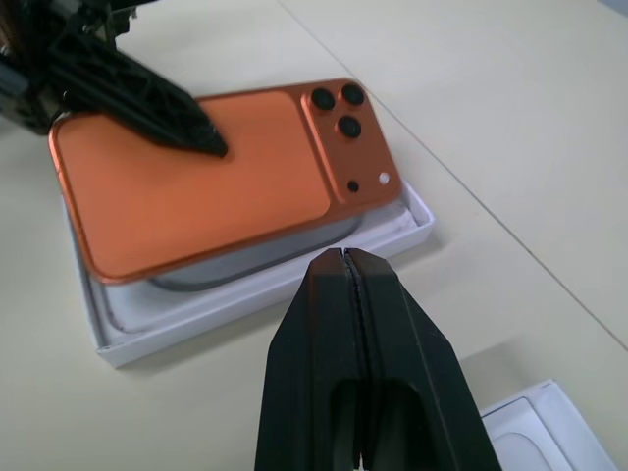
Input: Work out how far the spot at pixel (508, 430) is from the camera's viewpoint. (Unit: inches) Number only.
Output: 6.6
Input: Give me the depth of the spot at pixel (75, 189). (Unit: inches) Number only.
Output: 5.9
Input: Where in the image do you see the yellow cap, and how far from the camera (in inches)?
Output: No yellow cap in this image.
Input: Where in the image do you see the phone, and how far from the camera (in inches)?
Output: (196, 192), 6.6 inches
